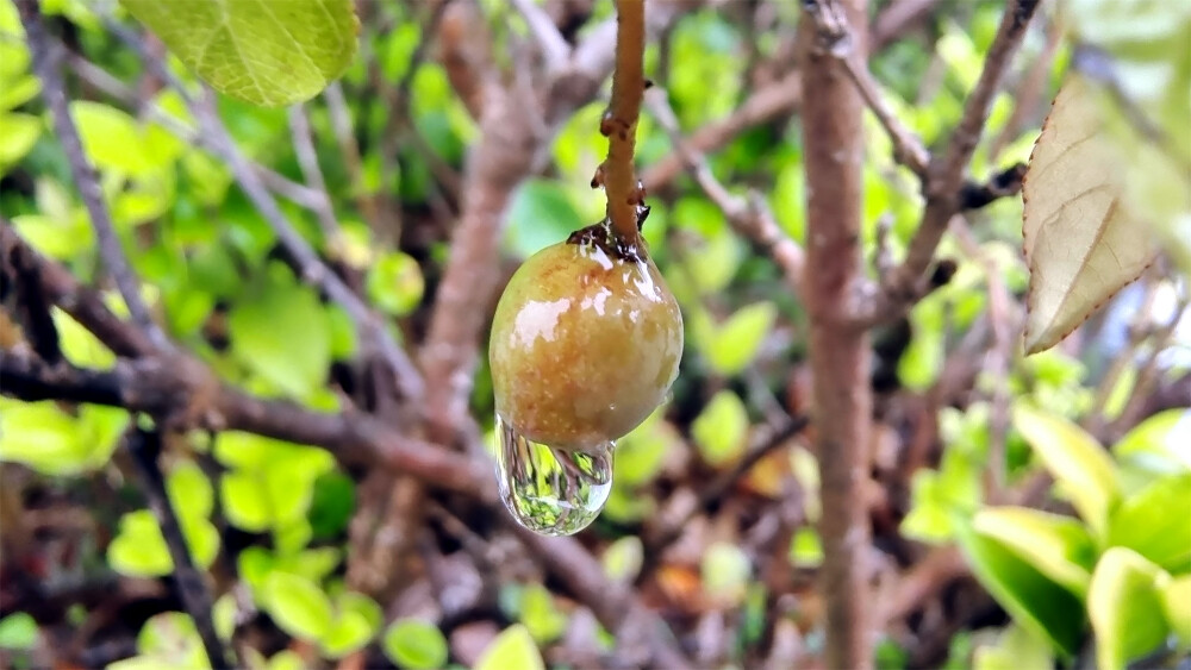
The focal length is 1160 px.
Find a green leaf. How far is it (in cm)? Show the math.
Pixel: (1024, 590)
Edges: (955, 527), (1080, 643)
Size in the image = √((1080 - 955)² + (643 - 527)²) = 171 px
Physical size ≈ 1.4 cm
Depth = focal length × physical size / size in the image = 1160 × 1.4 / 171 = 9.5 cm
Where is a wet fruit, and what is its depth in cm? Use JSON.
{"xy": [584, 345], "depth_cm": 5.4}
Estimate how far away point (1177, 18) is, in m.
0.037
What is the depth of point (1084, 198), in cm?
4.6
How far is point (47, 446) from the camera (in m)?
0.092
